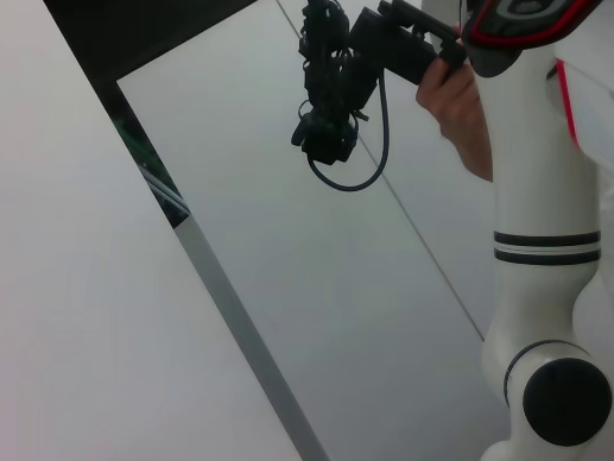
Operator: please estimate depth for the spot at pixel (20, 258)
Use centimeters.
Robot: 80.3cm
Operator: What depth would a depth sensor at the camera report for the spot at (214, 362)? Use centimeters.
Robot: 81.3cm
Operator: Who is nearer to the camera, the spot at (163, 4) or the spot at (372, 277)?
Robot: the spot at (372, 277)
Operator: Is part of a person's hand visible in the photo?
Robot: Yes, part of a hand can be seen near the top right.
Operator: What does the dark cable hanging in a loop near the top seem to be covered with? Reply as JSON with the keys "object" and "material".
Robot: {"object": "dark looped cable", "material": "rubber or plastic"}
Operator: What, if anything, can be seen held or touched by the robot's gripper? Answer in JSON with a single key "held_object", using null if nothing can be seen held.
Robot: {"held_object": null}
